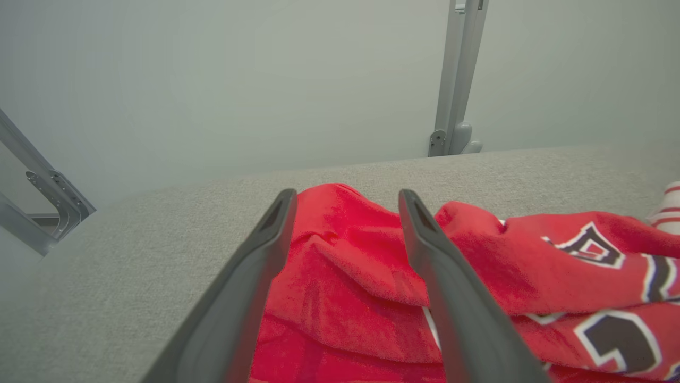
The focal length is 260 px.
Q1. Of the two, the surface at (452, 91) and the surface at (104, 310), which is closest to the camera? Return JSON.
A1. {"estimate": "surface at (104, 310)"}

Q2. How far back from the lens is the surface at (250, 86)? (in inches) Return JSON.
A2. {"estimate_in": 20.5}

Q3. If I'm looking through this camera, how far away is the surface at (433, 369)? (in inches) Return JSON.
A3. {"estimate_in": 5.2}

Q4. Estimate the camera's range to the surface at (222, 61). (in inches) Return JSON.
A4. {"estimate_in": 19.4}

